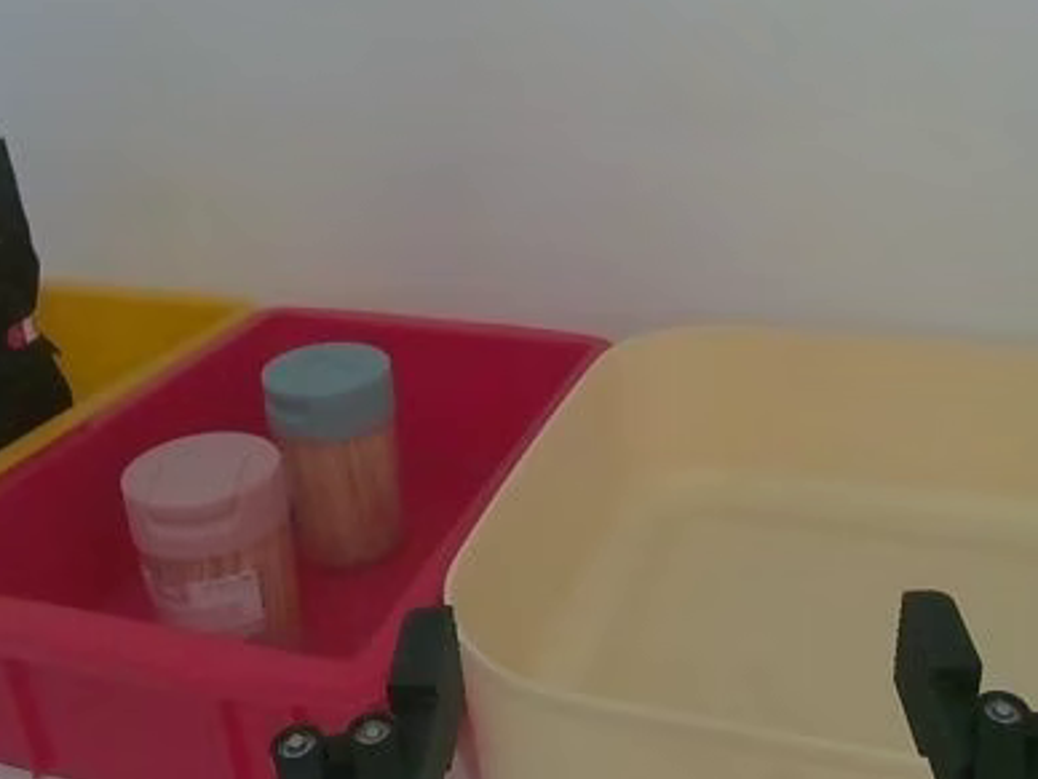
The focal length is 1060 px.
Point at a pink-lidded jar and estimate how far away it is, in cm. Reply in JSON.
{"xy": [210, 493], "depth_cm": 32.9}
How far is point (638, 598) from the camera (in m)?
0.418
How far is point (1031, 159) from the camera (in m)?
0.462
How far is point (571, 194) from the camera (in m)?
0.519
